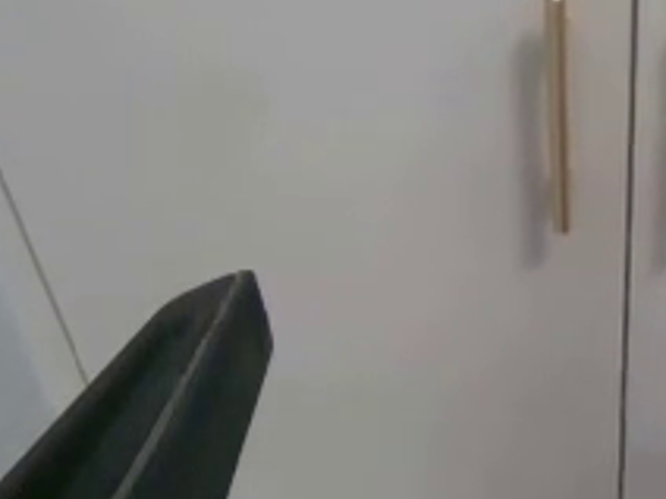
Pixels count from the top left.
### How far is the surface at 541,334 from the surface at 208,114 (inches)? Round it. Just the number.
10

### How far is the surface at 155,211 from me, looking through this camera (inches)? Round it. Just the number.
28

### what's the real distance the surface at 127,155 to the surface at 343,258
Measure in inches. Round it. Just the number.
6

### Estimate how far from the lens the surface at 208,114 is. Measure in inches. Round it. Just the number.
26

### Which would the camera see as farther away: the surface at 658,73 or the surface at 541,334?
surface at 541,334

